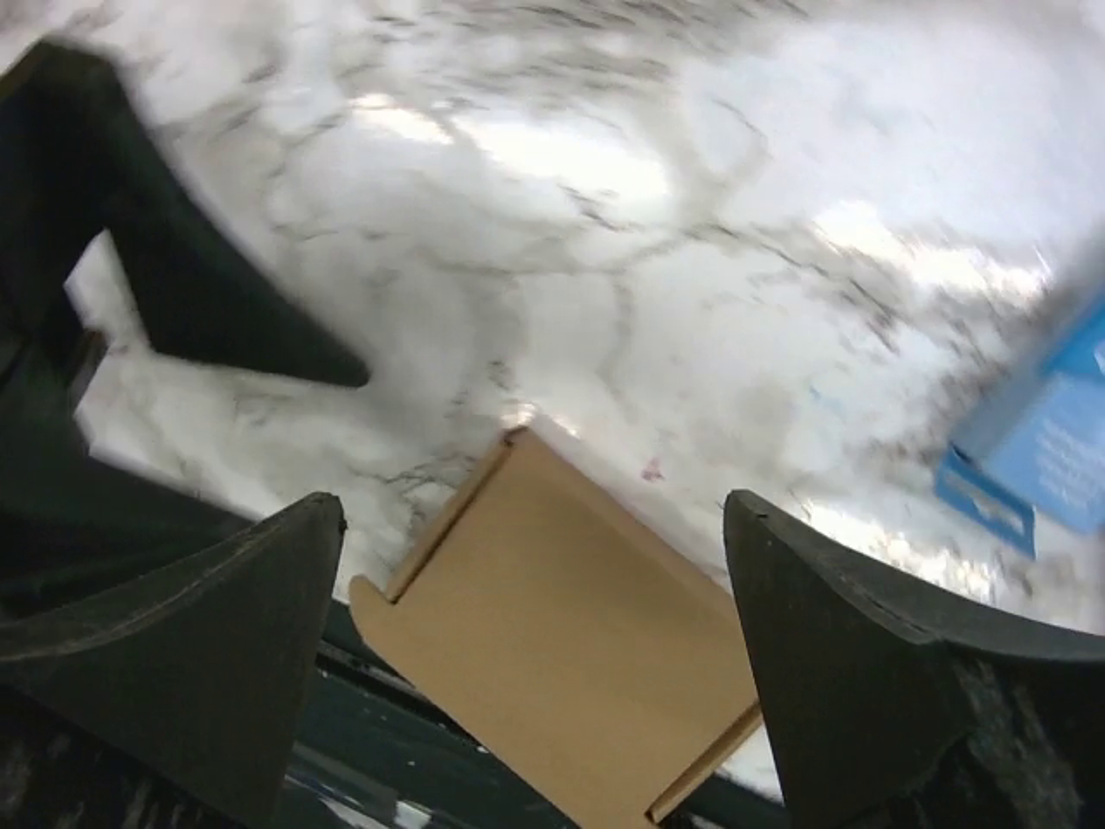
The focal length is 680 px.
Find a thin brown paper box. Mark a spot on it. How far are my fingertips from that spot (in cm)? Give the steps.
Where the fingertips would meet: at (529, 507), depth ≈ 14.9 cm
Thin brown paper box: at (546, 620), depth ≈ 24.9 cm
Ahead = object depth - fingertip depth = 24.9 - 14.9 = 10.0 cm
Right of the fingertips ≈ 0.2 cm
Down from the fingertips ≈ 5.5 cm
Straight-line distance = √(ahead² + right² + down²) = √(10.0² + 0.2² + 5.5²) = 11.4 cm
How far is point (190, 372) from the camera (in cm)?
29.8
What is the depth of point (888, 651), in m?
0.075
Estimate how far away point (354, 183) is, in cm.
26.4
